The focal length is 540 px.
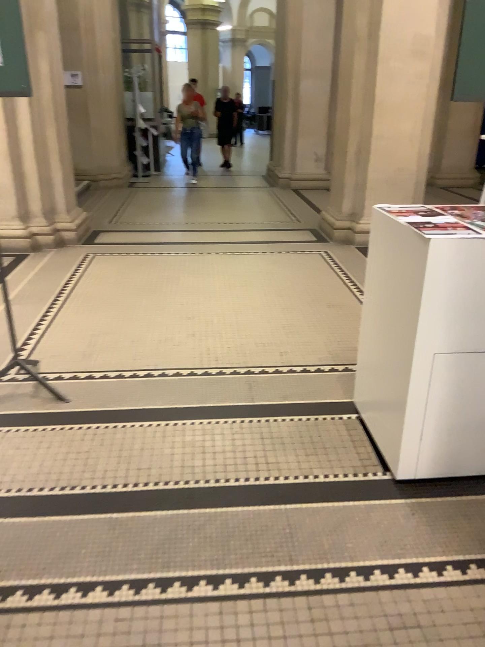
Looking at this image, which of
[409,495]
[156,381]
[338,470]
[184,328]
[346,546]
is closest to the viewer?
[346,546]

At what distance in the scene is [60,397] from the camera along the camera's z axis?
273cm

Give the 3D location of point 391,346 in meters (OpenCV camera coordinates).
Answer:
(0.58, 0.11, 2.06)

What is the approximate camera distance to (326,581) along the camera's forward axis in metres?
1.68

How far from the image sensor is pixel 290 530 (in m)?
1.89

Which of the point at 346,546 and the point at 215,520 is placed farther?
the point at 215,520

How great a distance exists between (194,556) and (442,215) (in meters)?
1.56

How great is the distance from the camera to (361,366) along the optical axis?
7.87 ft

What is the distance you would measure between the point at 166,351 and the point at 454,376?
5.87 feet

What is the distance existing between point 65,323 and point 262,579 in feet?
7.87

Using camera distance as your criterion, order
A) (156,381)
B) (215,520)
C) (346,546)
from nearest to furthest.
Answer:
(346,546), (215,520), (156,381)

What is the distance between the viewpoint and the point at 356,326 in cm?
364

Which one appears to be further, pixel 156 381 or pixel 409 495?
pixel 156 381

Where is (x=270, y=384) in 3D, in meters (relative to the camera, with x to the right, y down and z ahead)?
(0.15, 0.36, 2.88)

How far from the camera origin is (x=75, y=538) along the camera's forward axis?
6.05 feet

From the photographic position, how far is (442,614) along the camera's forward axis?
159cm

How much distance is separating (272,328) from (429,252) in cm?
189

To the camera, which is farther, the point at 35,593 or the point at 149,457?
the point at 149,457

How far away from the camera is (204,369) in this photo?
9.95 ft

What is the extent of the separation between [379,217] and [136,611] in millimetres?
1602

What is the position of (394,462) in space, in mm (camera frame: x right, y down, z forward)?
(594, 568, 2086)

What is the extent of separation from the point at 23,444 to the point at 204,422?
0.81 metres

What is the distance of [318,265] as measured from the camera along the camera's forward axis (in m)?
4.90
